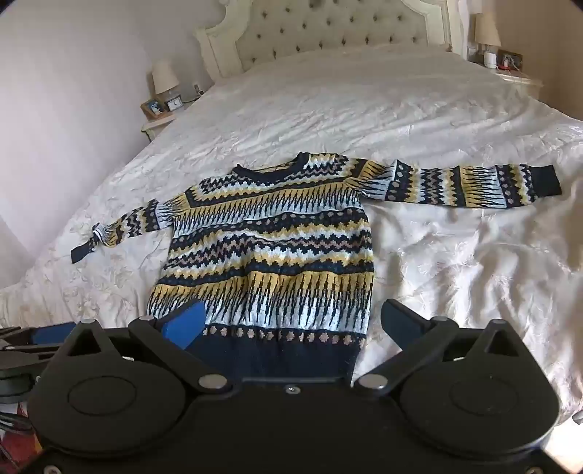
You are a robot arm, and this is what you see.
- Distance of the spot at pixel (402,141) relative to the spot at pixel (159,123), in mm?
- 1768 mm
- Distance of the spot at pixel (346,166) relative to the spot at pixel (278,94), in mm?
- 783 mm
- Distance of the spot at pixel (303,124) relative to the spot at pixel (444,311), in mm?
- 694 mm
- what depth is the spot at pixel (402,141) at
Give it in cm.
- 60 cm
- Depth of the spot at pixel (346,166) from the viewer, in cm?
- 57 cm
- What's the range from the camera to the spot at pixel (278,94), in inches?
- 45 in
